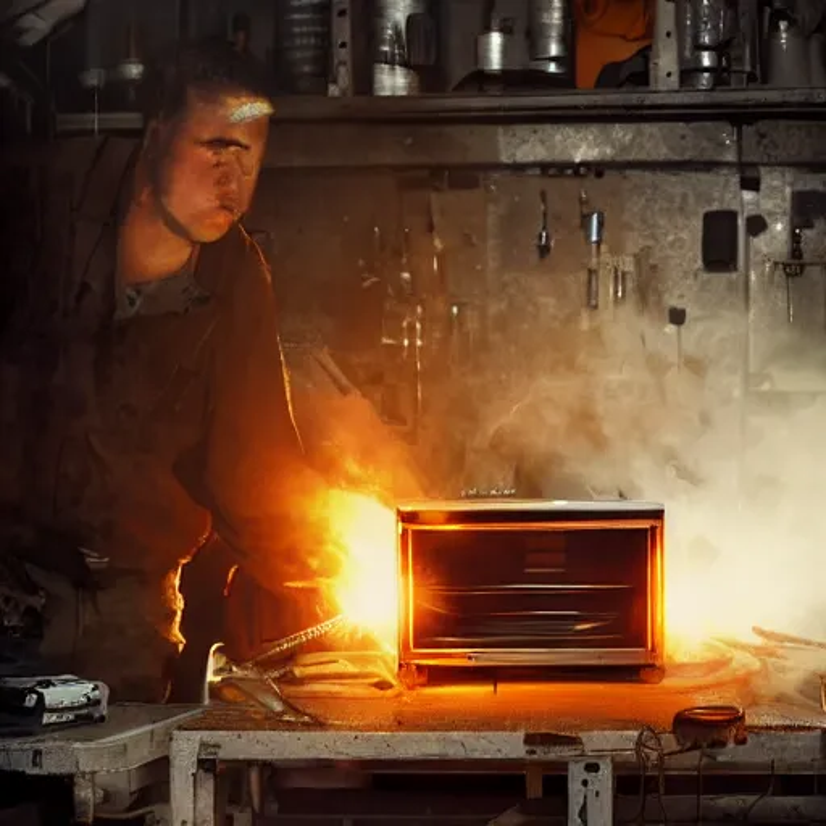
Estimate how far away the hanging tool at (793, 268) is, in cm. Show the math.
Edges: (798, 226), (788, 322)
Real span across the line of sight ≈ 34.6 cm
Span in the image = sqrt((798 - 788)^2 + (322 - 226)^2) = 97 px
Focal length ≈ 2600 px
Depth = focal length * real span / span in the image = 2600 * 34.6 / 97 = 927.4 cm
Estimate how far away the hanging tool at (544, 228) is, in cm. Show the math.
Edges: (544, 189), (544, 259)
Real span across the line of sight ≈ 25.0 cm
Span in the image = 259 - 189 = 70 px
Depth = focal length * real span / span in the image = 2600 * 25.0 / 70 = 928.6 cm
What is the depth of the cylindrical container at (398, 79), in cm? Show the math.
Edges: (372, 79), (419, 79)
Real span across the line of sight ≈ 17.0 cm
Span in the image = 419 - 372 = 47 px
Depth = focal length * real span / span in the image = 2600 * 17.0 / 47 = 940.4 cm
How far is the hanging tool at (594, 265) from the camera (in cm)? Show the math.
Edges: (595, 209), (594, 309)
Real span across the line of sight ≈ 36.1 cm
Span in the image = sqrt((595 - 594)^2 + (309 - 209)^2) = 100 px
Depth = focal length * real span / span in the image = 2600 * 36.1 / 100 = 938.6 cm
